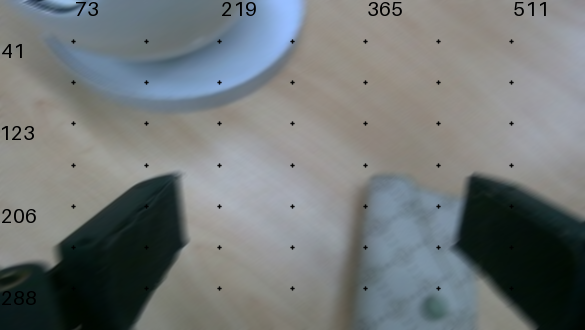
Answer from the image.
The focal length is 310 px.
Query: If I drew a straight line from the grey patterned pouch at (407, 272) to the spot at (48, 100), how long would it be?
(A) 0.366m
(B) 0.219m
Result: B
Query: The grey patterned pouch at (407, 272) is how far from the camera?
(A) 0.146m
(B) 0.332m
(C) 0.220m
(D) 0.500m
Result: A
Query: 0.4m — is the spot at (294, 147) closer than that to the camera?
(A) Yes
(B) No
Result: A
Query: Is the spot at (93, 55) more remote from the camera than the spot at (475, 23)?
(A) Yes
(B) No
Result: B
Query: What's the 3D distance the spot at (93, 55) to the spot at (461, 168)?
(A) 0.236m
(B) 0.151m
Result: A
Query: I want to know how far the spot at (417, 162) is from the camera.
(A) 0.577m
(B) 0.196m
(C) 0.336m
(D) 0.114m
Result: B
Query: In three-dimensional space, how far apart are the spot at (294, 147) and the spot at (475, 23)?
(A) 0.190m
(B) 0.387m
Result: A
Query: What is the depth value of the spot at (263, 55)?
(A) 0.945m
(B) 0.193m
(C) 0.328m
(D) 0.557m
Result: B
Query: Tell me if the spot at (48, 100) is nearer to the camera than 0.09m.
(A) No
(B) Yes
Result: A
